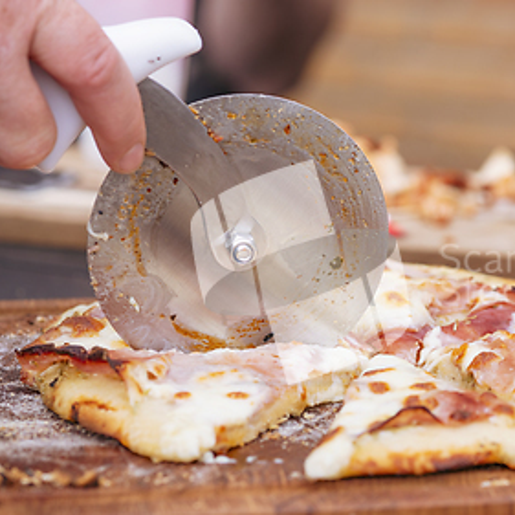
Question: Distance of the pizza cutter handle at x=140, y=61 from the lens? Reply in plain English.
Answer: Somewhere near 39.0 cm.

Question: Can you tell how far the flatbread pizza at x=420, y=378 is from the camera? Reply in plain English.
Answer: The flatbread pizza at x=420, y=378 sits about 42.4 cm away.

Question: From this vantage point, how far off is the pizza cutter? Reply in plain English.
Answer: It's roughly 43.5 cm from the lens.

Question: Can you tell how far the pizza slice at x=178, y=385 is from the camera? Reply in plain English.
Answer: 40.7 cm from the camera.

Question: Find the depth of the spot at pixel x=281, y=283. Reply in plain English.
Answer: Looks like 44.5 cm.

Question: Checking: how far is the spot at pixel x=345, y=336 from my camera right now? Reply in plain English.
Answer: I'd say 45.7 cm.

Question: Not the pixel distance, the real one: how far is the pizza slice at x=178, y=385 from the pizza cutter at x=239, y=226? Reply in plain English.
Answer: Approximately 6.1 cm.

